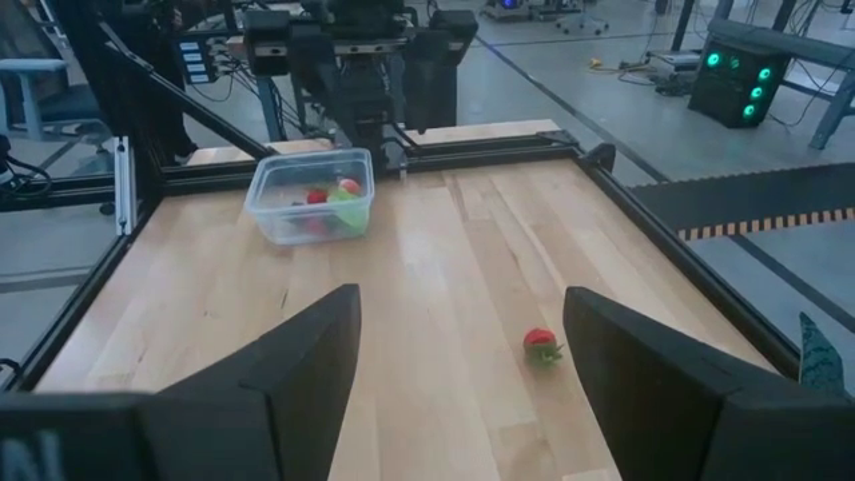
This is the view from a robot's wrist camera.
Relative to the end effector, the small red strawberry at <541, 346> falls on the right.
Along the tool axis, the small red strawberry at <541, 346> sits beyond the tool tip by 26.2 centimeters.
